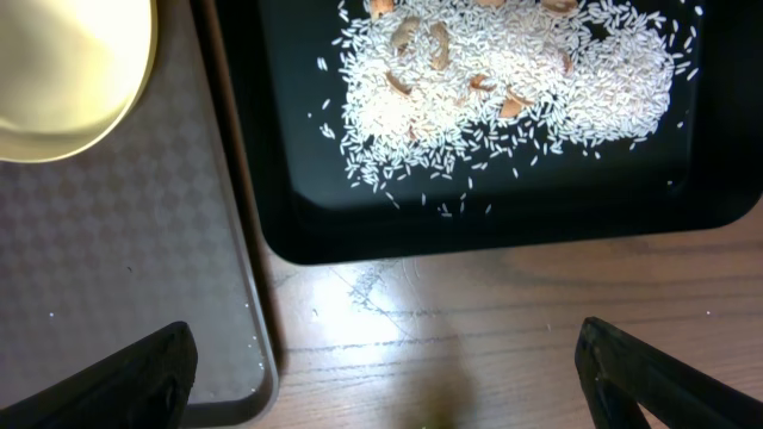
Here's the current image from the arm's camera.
the black tray near column 682, row 185 left or right of hand: Right
TCP to the black tray near column 682, row 185 along tool axis: 15.4 centimetres
